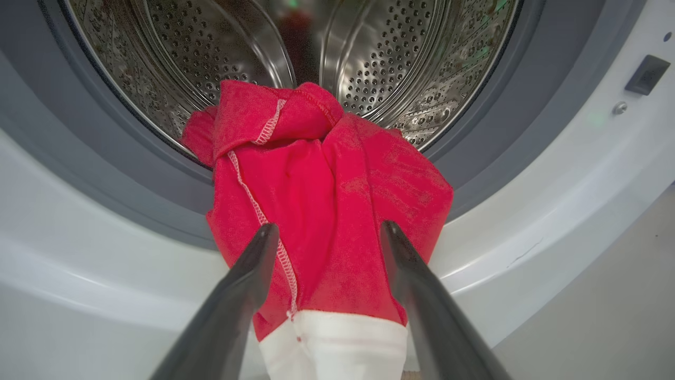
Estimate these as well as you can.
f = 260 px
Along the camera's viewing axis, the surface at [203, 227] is 19.5 cm out.
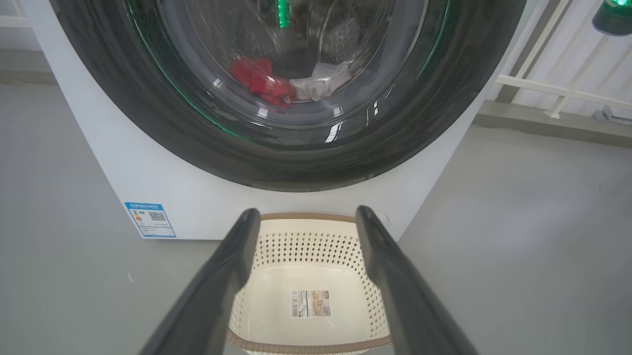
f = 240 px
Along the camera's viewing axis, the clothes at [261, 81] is 39.9 cm out.
